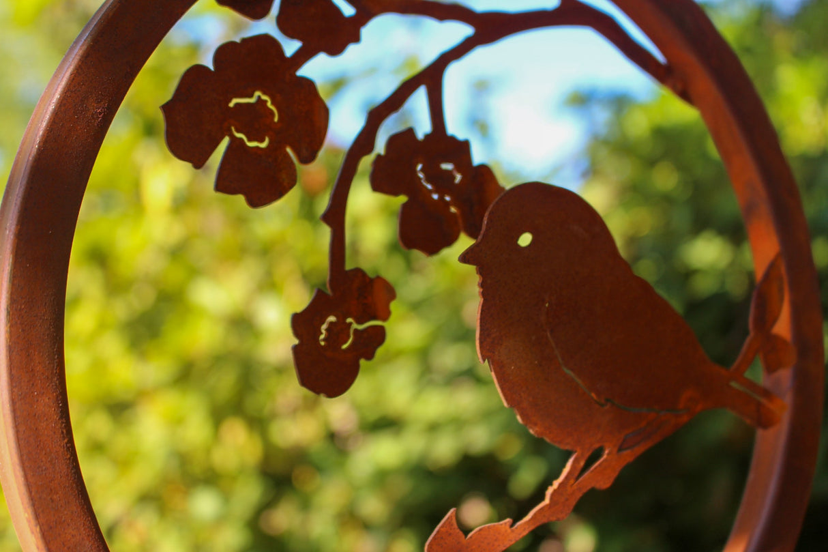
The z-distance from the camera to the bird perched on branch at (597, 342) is 34 centimeters.
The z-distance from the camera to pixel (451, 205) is 39 centimeters.
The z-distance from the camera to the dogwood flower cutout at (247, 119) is 33 centimeters.
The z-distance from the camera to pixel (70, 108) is 28 centimeters.
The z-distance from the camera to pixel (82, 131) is 28 centimeters.
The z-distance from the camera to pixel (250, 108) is 33 centimeters.
